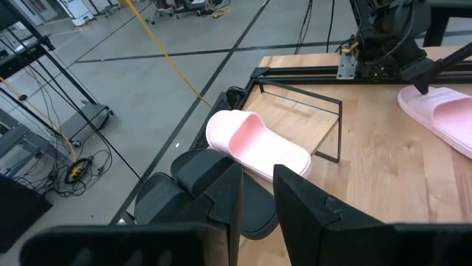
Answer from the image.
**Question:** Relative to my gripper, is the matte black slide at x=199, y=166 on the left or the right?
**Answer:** Left.

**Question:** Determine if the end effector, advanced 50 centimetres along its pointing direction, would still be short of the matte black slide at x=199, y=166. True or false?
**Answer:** False.

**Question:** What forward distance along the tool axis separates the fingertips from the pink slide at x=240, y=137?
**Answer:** Approximately 33.0 centimetres.

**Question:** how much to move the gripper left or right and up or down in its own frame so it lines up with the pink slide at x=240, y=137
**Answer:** Left 0.7 centimetres and down 10.3 centimetres.

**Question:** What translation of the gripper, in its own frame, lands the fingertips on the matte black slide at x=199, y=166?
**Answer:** Left 7.8 centimetres, down 13.9 centimetres and forward 27.8 centimetres.

